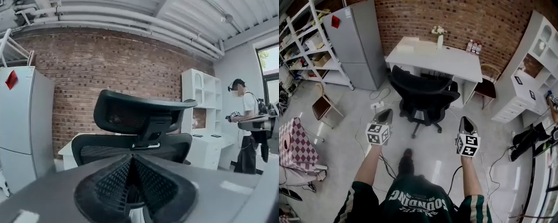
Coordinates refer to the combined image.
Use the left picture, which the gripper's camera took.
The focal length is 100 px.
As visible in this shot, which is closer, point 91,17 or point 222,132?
point 91,17

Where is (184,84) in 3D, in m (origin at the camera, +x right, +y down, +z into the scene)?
(0.840, -0.492, 1.770)

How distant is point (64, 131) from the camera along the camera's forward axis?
1243 mm

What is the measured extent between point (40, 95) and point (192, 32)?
294.1cm

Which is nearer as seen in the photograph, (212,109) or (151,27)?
(151,27)

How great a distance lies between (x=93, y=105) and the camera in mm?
1381

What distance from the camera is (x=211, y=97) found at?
5.996 ft

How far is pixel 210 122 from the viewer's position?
6.285ft

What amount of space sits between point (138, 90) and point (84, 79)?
0.845m

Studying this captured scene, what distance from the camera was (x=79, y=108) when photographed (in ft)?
4.313

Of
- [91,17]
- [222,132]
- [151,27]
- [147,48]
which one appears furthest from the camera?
[222,132]

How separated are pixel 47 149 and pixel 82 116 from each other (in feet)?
2.199

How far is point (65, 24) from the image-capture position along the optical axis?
111.2cm

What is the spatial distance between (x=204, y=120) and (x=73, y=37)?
303.3cm

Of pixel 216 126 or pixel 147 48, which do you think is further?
pixel 216 126

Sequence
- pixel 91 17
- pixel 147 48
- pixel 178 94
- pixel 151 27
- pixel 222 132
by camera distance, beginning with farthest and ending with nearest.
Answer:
pixel 222 132
pixel 178 94
pixel 147 48
pixel 151 27
pixel 91 17

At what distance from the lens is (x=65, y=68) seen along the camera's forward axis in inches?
48.01

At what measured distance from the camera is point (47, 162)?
94.3 centimetres

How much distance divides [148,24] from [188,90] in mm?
1333

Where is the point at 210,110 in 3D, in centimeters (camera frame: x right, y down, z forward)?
(152.9, 0.0, 192.5)

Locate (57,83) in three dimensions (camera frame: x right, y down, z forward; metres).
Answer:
(-1.210, -0.405, 1.191)

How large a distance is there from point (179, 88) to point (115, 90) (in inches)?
48.07

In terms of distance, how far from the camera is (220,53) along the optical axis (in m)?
1.791
